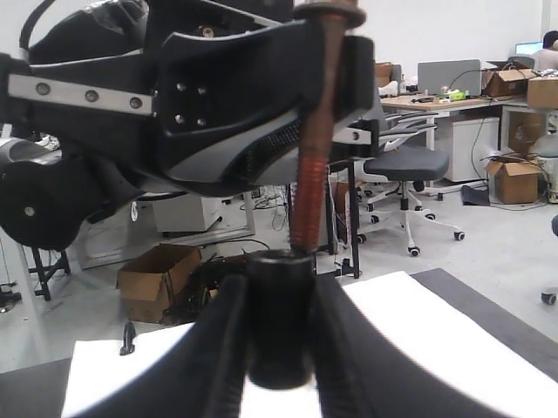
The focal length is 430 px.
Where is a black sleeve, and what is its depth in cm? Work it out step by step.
Position in the image: (279, 335)
Endpoints: (280, 250), (280, 389)
Size in the image = 389 - 250 = 139 px
Physical size ≈ 3.4 cm
Distance from the camera = focal length · physical size / size in the image = 430 · 3.4 / 139 = 10.5 cm
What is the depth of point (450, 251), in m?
2.520
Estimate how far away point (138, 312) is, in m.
2.073
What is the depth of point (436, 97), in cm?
371.2
